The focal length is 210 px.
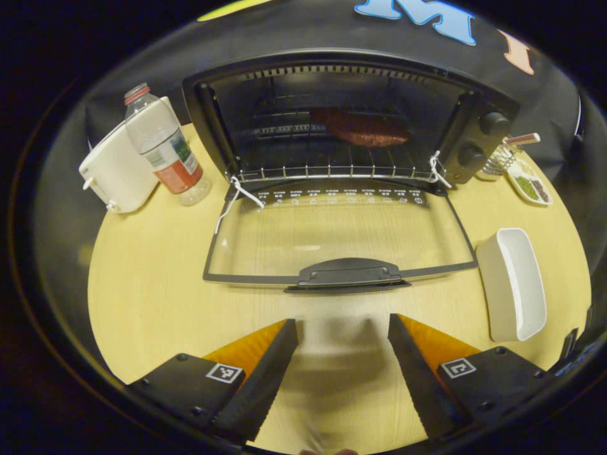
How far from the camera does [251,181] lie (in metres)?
0.23

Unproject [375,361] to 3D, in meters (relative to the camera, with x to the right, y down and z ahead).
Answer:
(0.060, 0.143, 0.141)

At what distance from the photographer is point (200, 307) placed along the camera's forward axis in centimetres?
19.0

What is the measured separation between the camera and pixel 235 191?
23.4 centimetres

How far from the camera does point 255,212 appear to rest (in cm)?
24.1

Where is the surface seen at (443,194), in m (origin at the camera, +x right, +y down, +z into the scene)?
(0.175, -0.049, 0.209)

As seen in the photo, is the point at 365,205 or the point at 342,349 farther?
the point at 365,205

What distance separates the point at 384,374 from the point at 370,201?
0.720ft

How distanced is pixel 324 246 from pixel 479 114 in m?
0.23

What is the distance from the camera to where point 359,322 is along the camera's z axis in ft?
0.54

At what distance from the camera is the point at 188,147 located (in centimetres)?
22.5

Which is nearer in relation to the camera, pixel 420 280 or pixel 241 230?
pixel 420 280

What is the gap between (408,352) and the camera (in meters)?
0.08

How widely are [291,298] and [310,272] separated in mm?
51

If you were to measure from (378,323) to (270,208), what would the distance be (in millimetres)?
186

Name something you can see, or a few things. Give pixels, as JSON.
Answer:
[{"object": "white toaster", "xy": [114, 170]}, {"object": "desk", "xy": [146, 284]}]

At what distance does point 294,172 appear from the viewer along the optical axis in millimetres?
223
